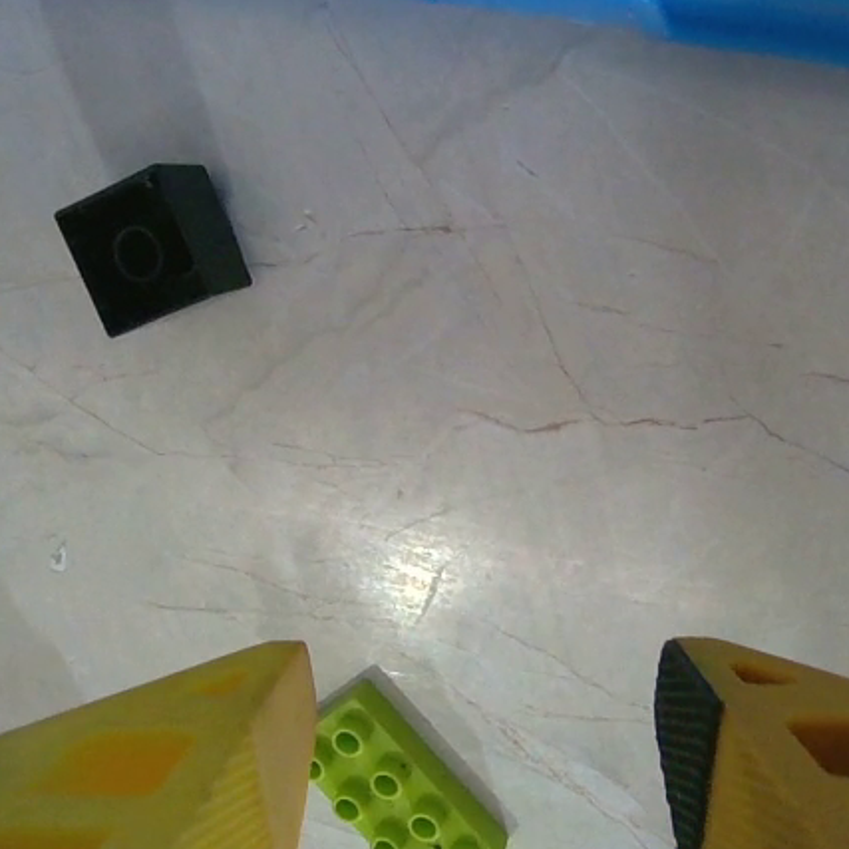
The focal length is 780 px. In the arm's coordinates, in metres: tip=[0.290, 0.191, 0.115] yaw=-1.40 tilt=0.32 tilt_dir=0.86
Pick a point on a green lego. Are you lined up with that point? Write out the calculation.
Green lego: at (404, 794)
Spot straight below the gripper: (571, 443)
Offset right in the image ≈ -0.045 m
Offset up in the image ≈ -0.104 m
Image right, in the arm's axes = (cos(yaw), sin(yaw)) = (cos(-1.40), sin(-1.40)) = (0.170, -0.985)
Image up, in the arm's axes = (-sin(yaw), cos(yaw)) = (0.985, 0.170)
Move = offset right · image right + offset up · image up = -0.045 · (0.170, -0.985) + (-0.104) · (0.985, 0.170) = (-0.110, 0.027) m
New position = tip + move = (0.290, 0.191) + (-0.110, 0.027) = (0.180, 0.218) m
Length of the move = √((-0.110)² + 0.027²) = 0.113 m
Lined up (within 0.02 m)? 0.113 ≥ 0.02, so no
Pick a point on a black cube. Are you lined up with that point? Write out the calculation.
Black cube: at (152, 247)
Spot straight below the gripper: (571, 443)
Offset right in the image ≈ -0.095 m
Offset up in the image ≈ 0.049 m
Image right, in the arm's axes = (cos(yaw), sin(yaw)) = (cos(-1.40), sin(-1.40)) = (0.170, -0.985)
Image up, in the arm's axes = (-sin(yaw), cos(yaw)) = (0.985, 0.170)
Move = offset right · image right + offset up · image up = -0.095 · (0.170, -0.985) + 0.049 · (0.985, 0.170) = (0.032, 0.102) m
New position = tip + move = (0.290, 0.191) + (0.032, 0.102) = (0.322, 0.293) m
Length of the move = √(0.032² + 0.102²) = 0.107 m
Lined up (within 0.02 m)? 0.107 ≥ 0.02, so no
